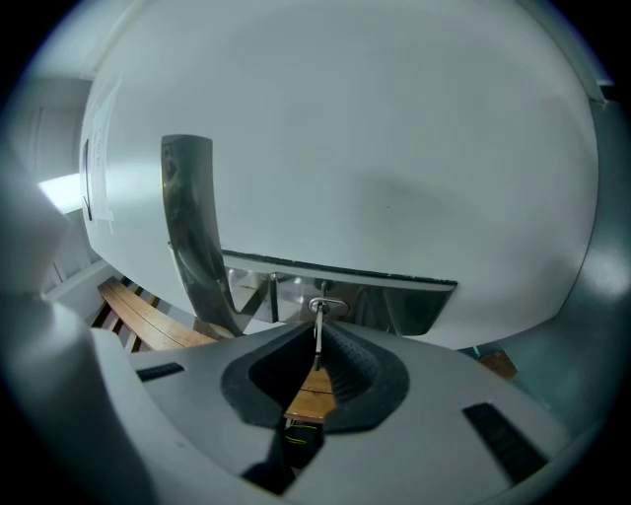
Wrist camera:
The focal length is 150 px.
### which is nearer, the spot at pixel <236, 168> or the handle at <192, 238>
The handle at <192, 238>

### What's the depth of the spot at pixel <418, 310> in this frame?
~12.7 centimeters

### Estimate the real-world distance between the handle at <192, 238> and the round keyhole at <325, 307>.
~12.3 centimeters

